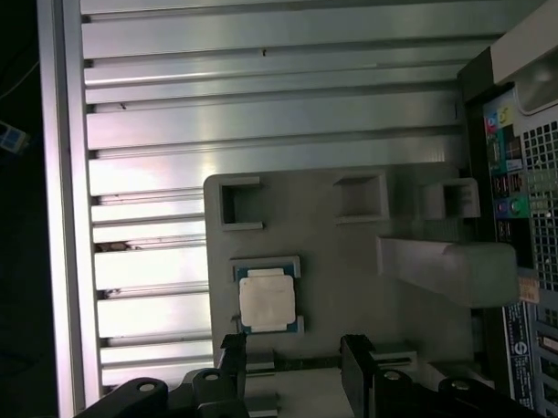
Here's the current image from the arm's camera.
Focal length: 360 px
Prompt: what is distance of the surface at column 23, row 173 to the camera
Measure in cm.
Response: 108.8

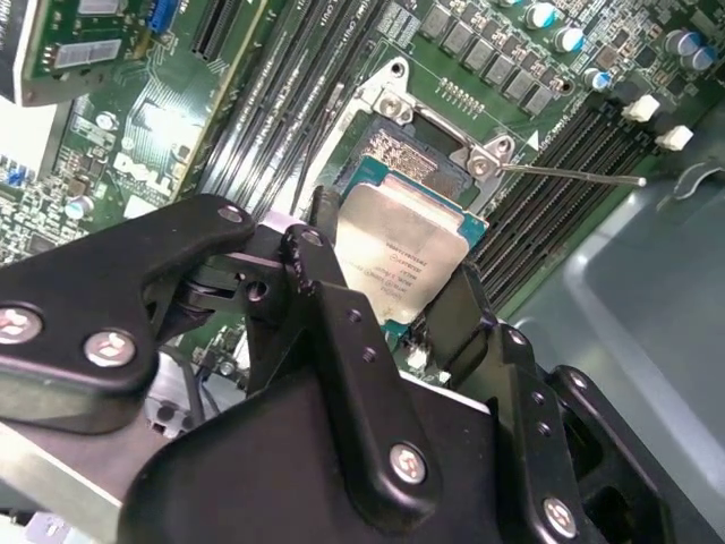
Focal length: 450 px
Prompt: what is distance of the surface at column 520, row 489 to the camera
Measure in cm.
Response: 6.9

